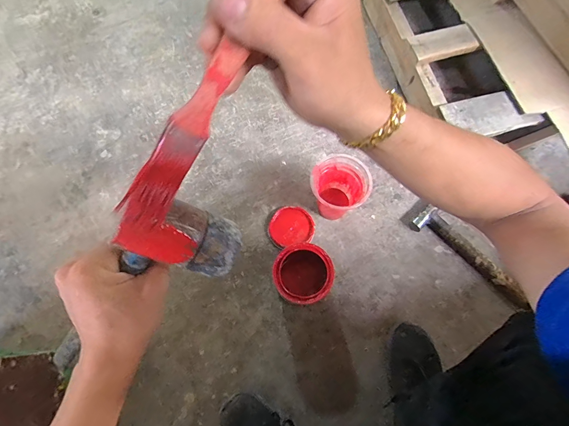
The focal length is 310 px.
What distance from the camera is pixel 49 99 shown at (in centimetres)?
82.4

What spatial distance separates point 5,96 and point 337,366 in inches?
41.48

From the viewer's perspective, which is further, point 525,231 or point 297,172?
point 297,172

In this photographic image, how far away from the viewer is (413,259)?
0.681m

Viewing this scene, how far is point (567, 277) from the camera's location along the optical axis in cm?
23.5

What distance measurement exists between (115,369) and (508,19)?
103.9 cm

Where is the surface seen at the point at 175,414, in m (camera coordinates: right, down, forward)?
(-0.204, 0.377, 0.585)

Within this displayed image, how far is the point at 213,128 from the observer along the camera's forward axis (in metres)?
0.792

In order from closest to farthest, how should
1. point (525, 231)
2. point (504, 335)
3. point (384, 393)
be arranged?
point (525, 231) < point (504, 335) < point (384, 393)

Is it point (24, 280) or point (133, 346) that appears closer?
point (133, 346)

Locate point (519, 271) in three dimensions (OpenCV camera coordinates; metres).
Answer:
(0.202, 0.051, 0.269)

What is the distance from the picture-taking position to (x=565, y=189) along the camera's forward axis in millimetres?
724

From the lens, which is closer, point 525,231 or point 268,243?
point 525,231

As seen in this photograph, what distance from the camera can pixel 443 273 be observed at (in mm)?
669

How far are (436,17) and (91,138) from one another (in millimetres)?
960

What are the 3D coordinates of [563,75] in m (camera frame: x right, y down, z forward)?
(0.591, -0.290, 0.662)

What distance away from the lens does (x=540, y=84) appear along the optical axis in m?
0.669

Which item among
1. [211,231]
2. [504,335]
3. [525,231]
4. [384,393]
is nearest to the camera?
[211,231]

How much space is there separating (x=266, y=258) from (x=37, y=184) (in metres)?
0.572

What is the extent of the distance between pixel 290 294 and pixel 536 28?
81.2 cm

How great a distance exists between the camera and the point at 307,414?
1.913 feet

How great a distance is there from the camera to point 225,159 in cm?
76.1

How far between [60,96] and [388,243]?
91.2cm
